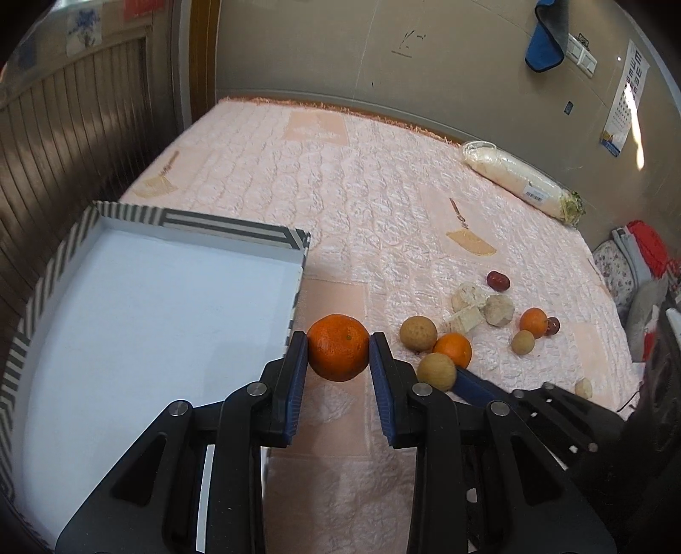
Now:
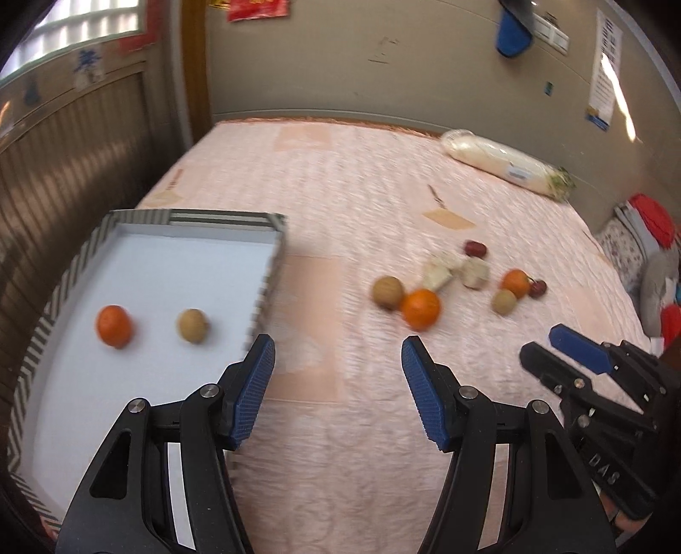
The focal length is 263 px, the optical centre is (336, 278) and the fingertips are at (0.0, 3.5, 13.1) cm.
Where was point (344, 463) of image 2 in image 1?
[369, 513]
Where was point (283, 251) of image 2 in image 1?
[302, 273]
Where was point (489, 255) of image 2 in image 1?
[510, 287]
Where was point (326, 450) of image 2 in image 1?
[351, 502]
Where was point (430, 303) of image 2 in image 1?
[463, 352]
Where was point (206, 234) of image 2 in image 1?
[208, 242]
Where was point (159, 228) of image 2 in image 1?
[149, 228]
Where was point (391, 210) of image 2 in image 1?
[415, 227]
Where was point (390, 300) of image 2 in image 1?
[422, 345]
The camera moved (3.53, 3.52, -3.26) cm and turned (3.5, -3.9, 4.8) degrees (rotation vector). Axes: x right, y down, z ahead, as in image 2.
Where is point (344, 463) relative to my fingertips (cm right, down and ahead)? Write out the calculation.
Same point in image 1: (369, 513)
Lens distortion: too large to triangulate
Estimated depth ≈ 13.6 cm
Right of the camera ≈ 0.5 cm
Down from the camera ≈ 11.6 cm
Offset = (right, down, depth) - fingertips = (0.5, 11.6, 13.6) - (0.0, 3.5, 13.1) = (0.5, 8.1, 0.5) cm
Between the fingers? no
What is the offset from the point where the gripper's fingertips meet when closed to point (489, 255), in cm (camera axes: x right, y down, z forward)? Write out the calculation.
Same point in image 1: (510, 287)
Lens distortion: too large to triangulate
Estimated depth ≈ 27.6 cm
Right of the camera ≈ 18.3 cm
Down from the camera ≈ -2.8 cm
Offset = (right, down, depth) - fingertips = (18.3, -2.8, 27.6) - (0.0, 3.5, 13.1) = (18.3, -6.3, 14.5) cm
Between the fingers? no
